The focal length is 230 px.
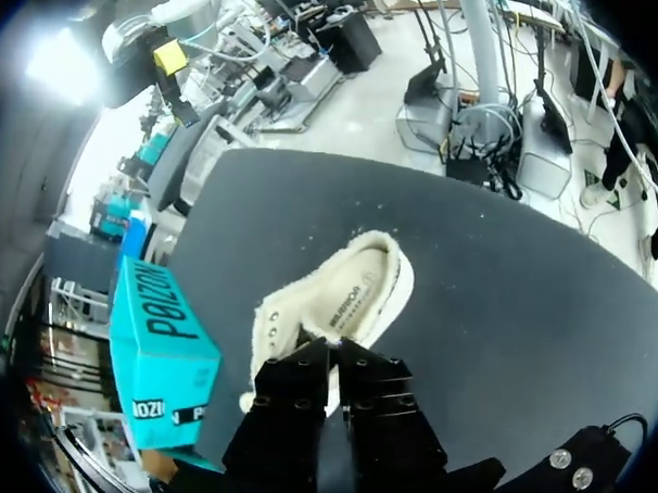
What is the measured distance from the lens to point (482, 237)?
0.203 meters

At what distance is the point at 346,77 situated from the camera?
1.704 meters

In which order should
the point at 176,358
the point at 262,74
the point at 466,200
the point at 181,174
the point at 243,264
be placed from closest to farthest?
the point at 466,200
the point at 176,358
the point at 243,264
the point at 181,174
the point at 262,74

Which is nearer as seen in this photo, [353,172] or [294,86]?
[353,172]

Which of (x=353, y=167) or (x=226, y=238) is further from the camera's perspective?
(x=226, y=238)

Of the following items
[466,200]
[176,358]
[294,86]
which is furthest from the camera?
[294,86]

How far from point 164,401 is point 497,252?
524mm

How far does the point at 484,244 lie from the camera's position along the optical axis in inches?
7.87

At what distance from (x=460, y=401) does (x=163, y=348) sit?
0.394 meters

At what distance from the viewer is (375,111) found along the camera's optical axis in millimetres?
1373

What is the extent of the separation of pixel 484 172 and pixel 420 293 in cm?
88.2

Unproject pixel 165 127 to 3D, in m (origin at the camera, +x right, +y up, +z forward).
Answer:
(-2.020, 1.505, 2.024)

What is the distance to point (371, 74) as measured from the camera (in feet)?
5.122

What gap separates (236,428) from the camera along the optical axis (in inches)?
10.77

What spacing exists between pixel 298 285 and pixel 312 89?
6.112 feet

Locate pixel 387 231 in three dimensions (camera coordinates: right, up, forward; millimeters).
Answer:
(68, 17, 262)

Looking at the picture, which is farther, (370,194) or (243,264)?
(243,264)

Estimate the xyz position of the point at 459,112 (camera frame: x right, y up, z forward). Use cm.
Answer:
(49.8, 52.6, 66.9)

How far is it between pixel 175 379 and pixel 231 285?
0.654 ft

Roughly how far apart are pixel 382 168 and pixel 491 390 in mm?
297

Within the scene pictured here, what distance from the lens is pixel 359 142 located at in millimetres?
1334

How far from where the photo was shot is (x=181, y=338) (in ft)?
1.019

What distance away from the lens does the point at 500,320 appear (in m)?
0.169
